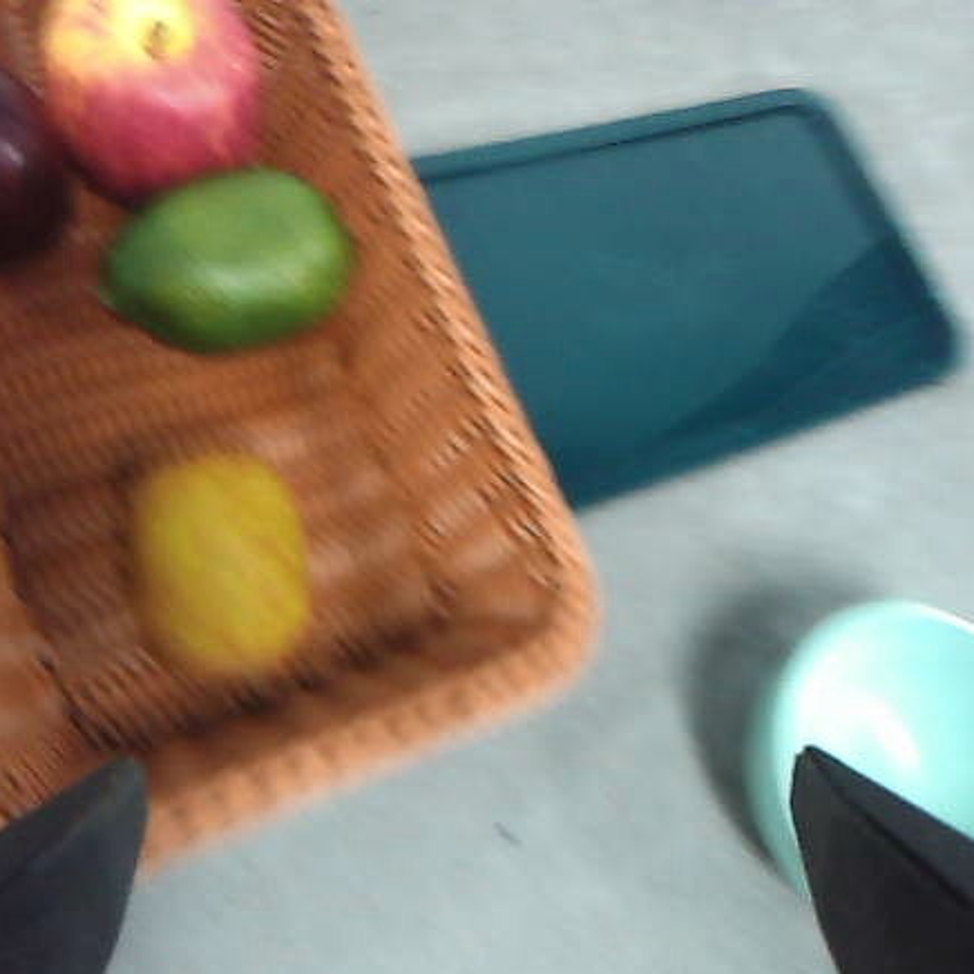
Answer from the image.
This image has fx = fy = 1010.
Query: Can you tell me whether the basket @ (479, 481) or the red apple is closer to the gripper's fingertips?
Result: basket
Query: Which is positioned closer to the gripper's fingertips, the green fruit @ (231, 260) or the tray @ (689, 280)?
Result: green fruit
